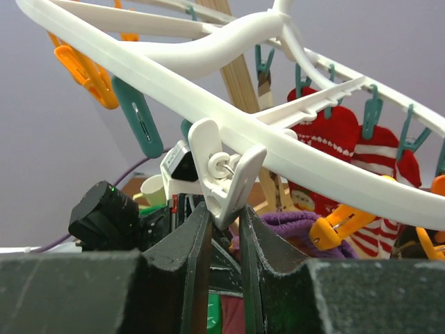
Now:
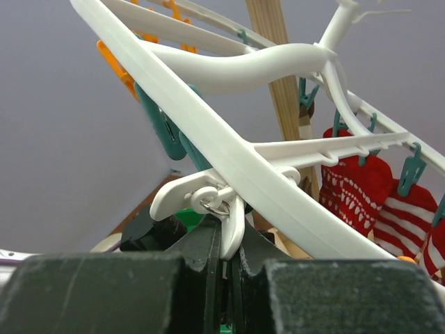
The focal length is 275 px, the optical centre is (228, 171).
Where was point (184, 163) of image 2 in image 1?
[150, 165]
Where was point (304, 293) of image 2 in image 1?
on the gripper
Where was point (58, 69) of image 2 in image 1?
[0, 69]
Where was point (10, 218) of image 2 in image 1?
out of view
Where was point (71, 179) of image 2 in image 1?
[23, 187]
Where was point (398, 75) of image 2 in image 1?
[340, 58]
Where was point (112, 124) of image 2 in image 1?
[67, 128]
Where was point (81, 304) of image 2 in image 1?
on the gripper
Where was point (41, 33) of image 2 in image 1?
out of view
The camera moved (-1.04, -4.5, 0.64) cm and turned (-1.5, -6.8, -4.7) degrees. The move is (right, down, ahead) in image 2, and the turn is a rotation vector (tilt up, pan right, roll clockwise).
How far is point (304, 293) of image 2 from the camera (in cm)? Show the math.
In image 1: it moves with the camera, so can't triangulate
Depth by eye ≈ 3.3 cm
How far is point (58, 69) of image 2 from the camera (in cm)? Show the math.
In image 1: (0, 69)
Lens distortion: small
Without the rotation = (0, 69) rotated by (1.5, 6.8, 4.7) degrees = (57, 54)
Parallax in y = 54 - 69 = -15 px
Pixels from centre = 54 - 171 = -117 px
Depth = (focal length · move down - pixels from centre · move ahead) / parallax = (275 · (-4.5) - (-117) · 0.64) / (-15) = (-1237.5 - (-74.88)) / (-15) = -1162.62 / (-15) = 77.5 cm
